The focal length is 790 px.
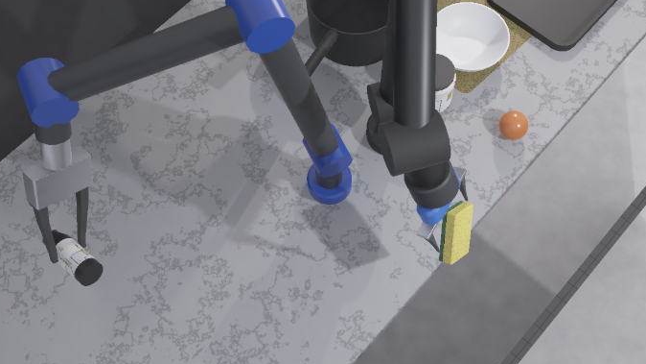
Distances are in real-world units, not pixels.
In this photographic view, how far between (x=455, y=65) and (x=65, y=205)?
2.642 ft

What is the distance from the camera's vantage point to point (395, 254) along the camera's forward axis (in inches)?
56.52

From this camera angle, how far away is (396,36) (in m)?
1.034

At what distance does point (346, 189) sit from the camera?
1457 mm

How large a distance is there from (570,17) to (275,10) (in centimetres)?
91.3

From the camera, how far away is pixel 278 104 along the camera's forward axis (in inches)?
62.04

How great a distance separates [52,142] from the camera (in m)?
1.104

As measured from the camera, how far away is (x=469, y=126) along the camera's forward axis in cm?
154.0

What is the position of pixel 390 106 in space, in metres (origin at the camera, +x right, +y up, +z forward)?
(0.118, 0.132, 1.379)

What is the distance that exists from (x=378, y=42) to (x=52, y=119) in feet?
2.261

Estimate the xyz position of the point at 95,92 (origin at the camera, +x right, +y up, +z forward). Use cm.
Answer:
(-29.9, 11.7, 104.7)

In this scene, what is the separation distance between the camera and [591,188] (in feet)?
8.048

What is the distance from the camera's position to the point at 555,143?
252.3 cm

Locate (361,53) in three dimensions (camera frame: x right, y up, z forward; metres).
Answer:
(0.077, 0.253, 1.560)

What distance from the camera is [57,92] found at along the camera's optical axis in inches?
41.25
